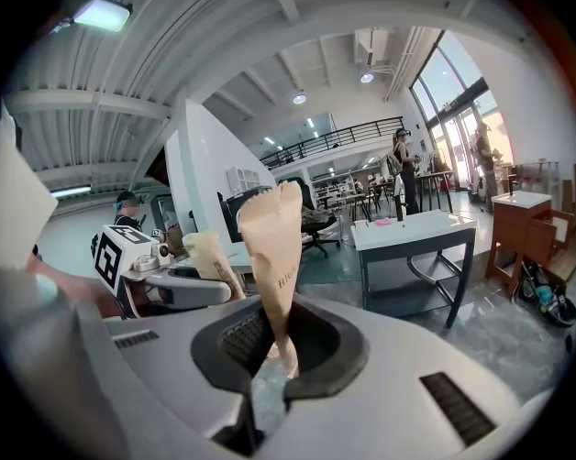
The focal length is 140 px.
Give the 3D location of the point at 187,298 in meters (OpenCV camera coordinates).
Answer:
(-0.110, 0.075, 0.124)

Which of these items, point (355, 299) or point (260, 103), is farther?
point (260, 103)

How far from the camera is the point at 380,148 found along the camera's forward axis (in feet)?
15.807

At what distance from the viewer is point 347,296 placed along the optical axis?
3.807ft

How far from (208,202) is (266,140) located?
19.404 feet

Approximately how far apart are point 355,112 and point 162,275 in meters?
7.548

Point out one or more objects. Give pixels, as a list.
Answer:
- sink stand [412,231]

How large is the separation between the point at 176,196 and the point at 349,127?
22.003ft

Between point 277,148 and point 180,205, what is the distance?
18.572 ft

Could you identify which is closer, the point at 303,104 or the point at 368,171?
the point at 303,104

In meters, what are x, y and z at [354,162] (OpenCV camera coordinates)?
(3.228, -3.263, 5.959)

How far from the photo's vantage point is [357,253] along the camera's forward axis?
1597 millimetres

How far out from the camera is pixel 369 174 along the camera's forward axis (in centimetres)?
581.6

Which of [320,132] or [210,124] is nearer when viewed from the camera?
[210,124]

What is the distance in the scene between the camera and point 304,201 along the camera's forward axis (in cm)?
206.2

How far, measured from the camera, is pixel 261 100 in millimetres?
4624

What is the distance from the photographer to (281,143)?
6.014 meters

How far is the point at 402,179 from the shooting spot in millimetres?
1923
